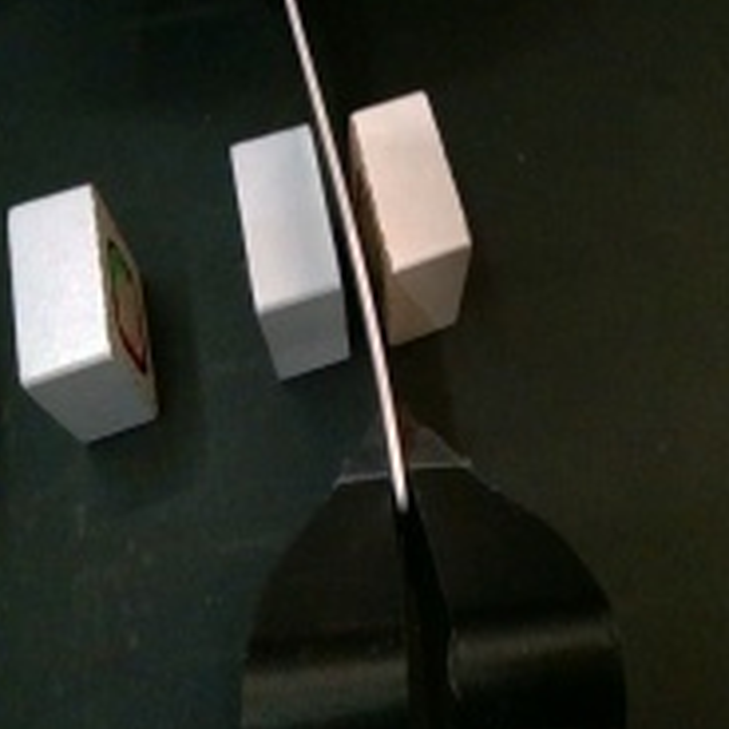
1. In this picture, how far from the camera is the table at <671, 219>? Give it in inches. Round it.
6 inches
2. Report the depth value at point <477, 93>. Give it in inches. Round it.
6 inches
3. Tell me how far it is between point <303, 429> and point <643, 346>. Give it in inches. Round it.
3 inches
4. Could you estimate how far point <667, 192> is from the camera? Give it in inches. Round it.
6 inches
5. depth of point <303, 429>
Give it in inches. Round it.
6 inches
